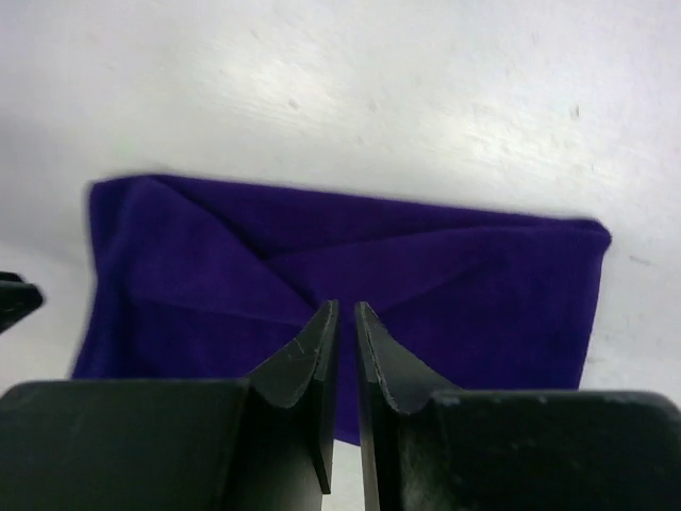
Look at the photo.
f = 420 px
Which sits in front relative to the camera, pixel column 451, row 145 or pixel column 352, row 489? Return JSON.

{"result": "pixel column 451, row 145"}

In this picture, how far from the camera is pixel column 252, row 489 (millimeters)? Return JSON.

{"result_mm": 47}

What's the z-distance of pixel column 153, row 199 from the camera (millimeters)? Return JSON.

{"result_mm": 250}

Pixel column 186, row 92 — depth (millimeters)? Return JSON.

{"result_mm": 239}

